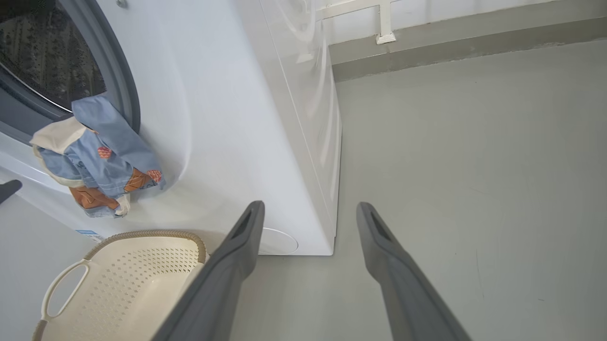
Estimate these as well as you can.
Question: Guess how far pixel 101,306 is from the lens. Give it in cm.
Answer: 42.7 cm

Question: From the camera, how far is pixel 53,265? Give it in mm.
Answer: 567 mm

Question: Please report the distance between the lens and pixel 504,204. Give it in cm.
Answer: 40.9 cm

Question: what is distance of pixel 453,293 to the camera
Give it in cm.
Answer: 34.4 cm

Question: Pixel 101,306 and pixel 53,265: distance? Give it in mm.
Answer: 299 mm

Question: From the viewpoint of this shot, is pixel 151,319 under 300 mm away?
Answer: Nope

